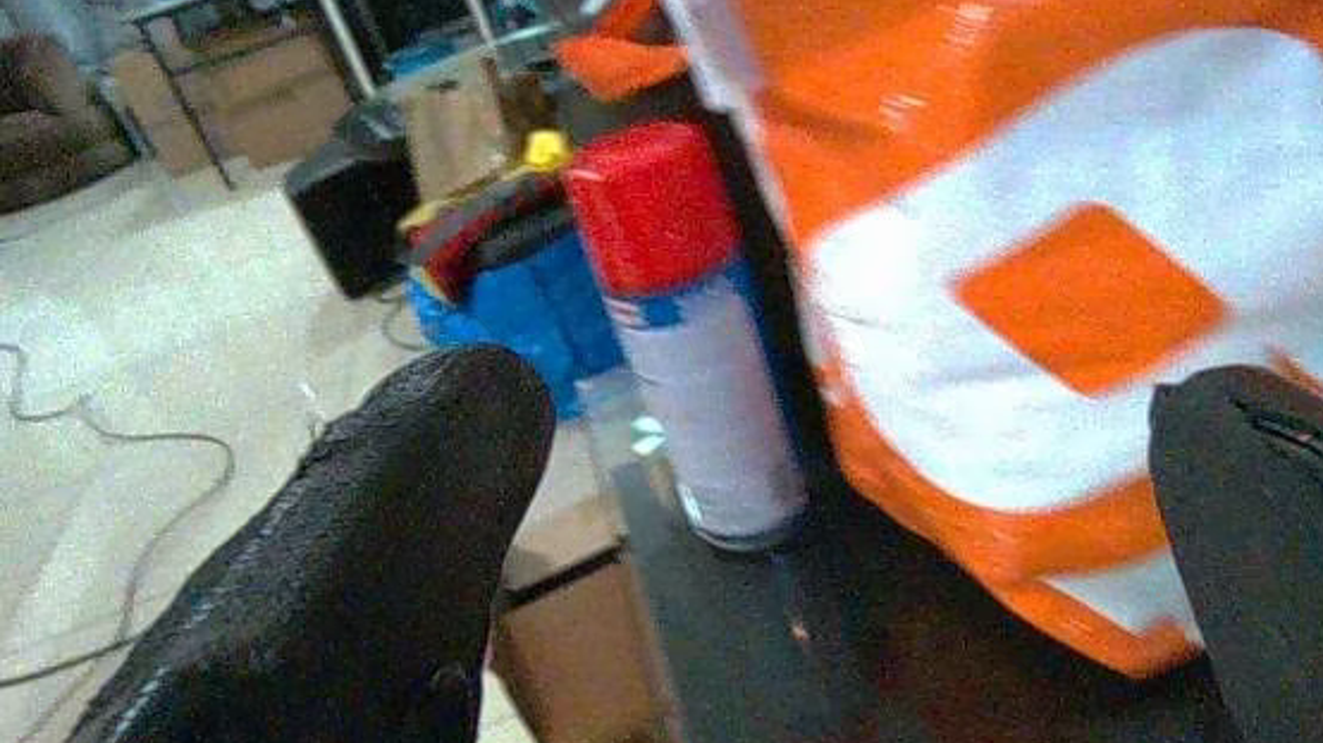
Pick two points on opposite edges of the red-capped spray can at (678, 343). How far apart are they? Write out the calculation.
Real size ≈ 5.6 cm
Edges: (628, 361), (753, 318)
Size in the image = √((753 - 628)² + (361 - 318)²) = 132 px
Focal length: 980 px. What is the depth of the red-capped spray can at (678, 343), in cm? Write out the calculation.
Depth = focal length × real size / size in the image = 980 × 5.6 / 132 = 41.6 cm
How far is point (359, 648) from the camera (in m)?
0.065
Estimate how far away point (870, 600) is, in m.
0.408
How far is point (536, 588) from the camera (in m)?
0.877
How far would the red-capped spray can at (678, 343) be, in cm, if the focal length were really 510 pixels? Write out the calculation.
Depth = focal length × real size / size in the image = 510 × 5.6 / 132 = 21.6 cm
